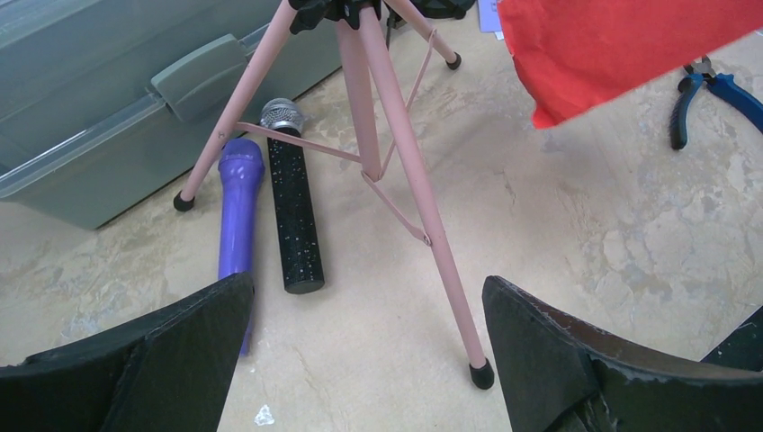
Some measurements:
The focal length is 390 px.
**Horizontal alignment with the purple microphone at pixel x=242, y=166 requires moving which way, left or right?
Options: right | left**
left

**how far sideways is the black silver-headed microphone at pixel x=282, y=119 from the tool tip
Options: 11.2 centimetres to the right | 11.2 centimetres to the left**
11.2 centimetres to the left

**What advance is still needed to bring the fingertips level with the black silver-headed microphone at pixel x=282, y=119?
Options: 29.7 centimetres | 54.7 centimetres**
29.7 centimetres

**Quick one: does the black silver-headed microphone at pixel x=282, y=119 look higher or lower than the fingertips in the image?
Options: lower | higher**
higher

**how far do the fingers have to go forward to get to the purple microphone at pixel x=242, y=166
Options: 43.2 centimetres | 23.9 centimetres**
23.9 centimetres

